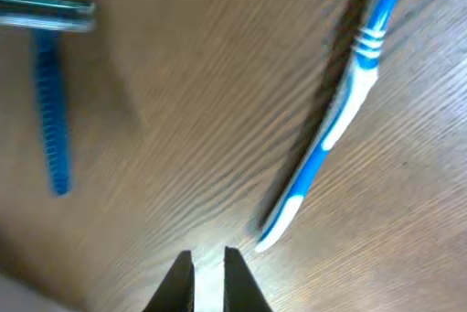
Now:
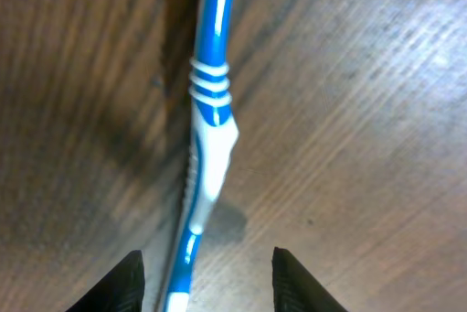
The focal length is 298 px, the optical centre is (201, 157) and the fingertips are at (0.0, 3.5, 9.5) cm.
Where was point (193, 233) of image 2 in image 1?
[323, 150]
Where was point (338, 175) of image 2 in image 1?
[437, 126]
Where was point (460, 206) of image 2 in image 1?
out of view
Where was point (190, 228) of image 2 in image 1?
[322, 145]
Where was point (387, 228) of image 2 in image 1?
out of view
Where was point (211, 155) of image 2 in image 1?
[355, 91]
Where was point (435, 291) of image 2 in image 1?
out of view
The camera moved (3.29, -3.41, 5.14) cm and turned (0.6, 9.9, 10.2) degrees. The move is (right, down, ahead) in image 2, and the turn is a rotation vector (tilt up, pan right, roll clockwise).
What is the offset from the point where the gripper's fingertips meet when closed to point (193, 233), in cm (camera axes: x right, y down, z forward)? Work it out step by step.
Same point in image 1: (323, 150)
Lens distortion: small
Corrected for the turn = (323, 150) rotated by (-0.6, -9.9, -10.2) degrees = (264, 137)
Shift in y = 137 - 233 = -96 px
Pixels from centre = 137 - 157 = -20 px
Depth = (focal length * move down - pixels from centre * move ahead) / shift = (298 * (-3.41) - (-20) * 5.14) / (-96) = (-1016.18 - (-102.8)) / (-96) = -913.38 / (-96) = 9.5 cm
Right of the camera = (x - centre x) * depth / focal length = (193 - 201) * 9.5 / 298 = -0.3 cm
Down from the camera = (y - centre y) * depth / focal length = (233 - 157) * 9.5 / 298 = 2.4 cm
From the fingertips = (right, down, depth) - fingertips = (-0.3, 2.4, 9.5) - (0.0, 3.5, 9.5) = (-0.3, -1.1, 0.0) cm
Between the fingers? yes
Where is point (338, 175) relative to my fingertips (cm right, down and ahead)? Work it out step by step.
Same point in image 1: (437, 126)
Lens distortion: small
Corrected for the turn = (437, 126) rotated by (-0.6, -9.9, -10.2) degrees = (355, 100)
Shift in y = 100 - 175 = -75 px
Pixels from centre = 100 - 157 = -57 px
Depth = (focal length * move down - pixels from centre * move ahead) / shift = (298 * (-3.41) - (-57) * 5.14) / (-75) = (-1016.18 - (-292.98)) / (-75) = -723.2 / (-75) = 9.6 cm
Right of the camera = (x - centre x) * depth / focal length = (338 - 201) * 9.6 / 298 = 4.4 cm
Down from the camera = (y - centre y) * depth / focal length = (175 - 157) * 9.6 / 298 = 0.6 cm
From the fingertips = (right, down, depth) - fingertips = (4.4, 0.6, 9.6) - (0.0, 3.5, 9.5) = (4.4, -2.9, 0.1) cm
Between the fingers? no
